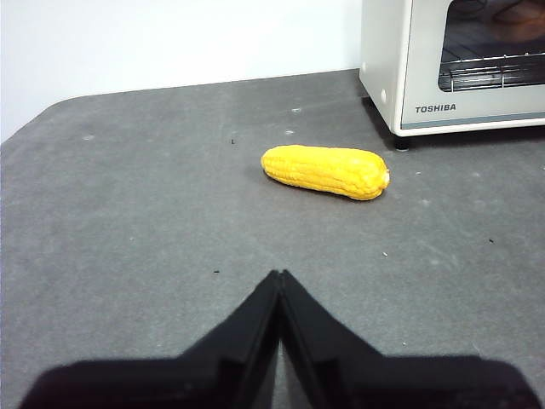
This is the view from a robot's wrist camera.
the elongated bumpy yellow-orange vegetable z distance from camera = 34 cm
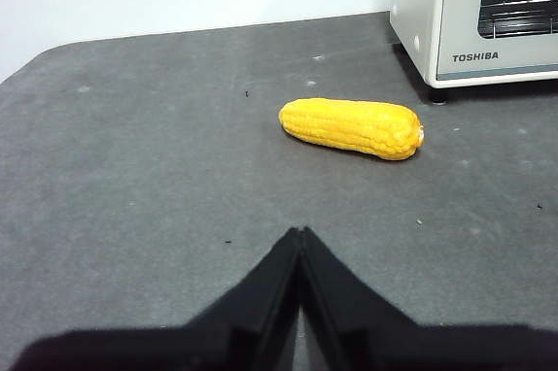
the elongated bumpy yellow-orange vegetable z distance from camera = 35 cm
